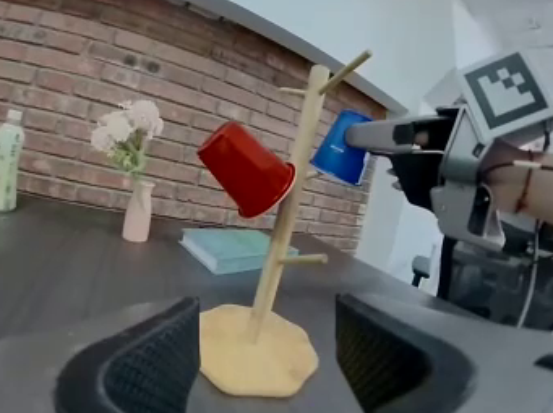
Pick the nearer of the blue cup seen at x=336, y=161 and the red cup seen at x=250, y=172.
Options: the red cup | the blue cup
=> the red cup
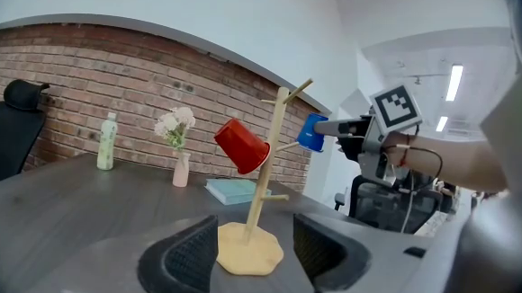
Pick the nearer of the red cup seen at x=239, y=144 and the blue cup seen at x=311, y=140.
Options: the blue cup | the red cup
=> the red cup
